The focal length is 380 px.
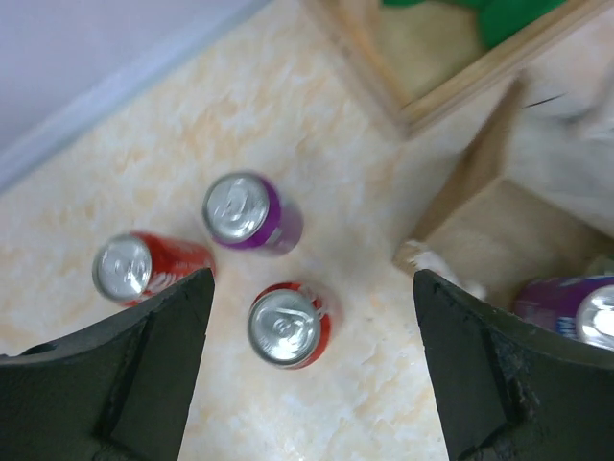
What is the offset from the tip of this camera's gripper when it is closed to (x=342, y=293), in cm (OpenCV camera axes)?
(3.0, 4.4, 22.8)

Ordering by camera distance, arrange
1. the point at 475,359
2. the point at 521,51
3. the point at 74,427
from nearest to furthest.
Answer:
the point at 74,427, the point at 475,359, the point at 521,51

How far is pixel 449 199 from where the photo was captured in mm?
313

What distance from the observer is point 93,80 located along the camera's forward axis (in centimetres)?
45.2

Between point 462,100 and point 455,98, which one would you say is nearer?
point 455,98

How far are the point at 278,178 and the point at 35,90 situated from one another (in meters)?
0.301

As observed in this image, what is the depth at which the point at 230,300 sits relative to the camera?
15.63 inches

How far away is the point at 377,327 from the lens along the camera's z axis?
14.45 inches

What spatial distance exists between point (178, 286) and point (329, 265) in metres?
0.270

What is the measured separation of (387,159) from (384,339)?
180mm

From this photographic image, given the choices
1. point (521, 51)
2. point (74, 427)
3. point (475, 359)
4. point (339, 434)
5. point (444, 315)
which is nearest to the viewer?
point (74, 427)

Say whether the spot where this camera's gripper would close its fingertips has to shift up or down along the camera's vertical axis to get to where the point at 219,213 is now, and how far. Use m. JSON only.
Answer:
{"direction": "up", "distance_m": 0.033}

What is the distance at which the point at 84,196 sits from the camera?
1.465ft

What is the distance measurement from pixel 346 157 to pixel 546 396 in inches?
13.65

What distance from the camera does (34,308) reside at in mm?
438

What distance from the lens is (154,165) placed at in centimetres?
43.5

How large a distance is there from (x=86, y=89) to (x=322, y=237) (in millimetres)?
349

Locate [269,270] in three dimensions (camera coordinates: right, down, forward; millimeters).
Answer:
(-45, 41, 394)

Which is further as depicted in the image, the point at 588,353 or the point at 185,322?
the point at 185,322

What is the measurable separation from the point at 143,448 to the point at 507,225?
1.160 ft

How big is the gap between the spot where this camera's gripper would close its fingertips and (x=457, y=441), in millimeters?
72

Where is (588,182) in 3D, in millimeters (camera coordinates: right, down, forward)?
(216, -37, 289)

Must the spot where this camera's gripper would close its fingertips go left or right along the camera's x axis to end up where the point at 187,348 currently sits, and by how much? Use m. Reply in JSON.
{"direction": "left", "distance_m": 0.041}

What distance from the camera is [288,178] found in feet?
1.323

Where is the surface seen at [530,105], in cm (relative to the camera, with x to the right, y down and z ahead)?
(13.9, -8.0, 23.5)

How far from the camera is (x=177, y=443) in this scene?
0.367 feet

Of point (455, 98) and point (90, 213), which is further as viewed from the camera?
point (90, 213)
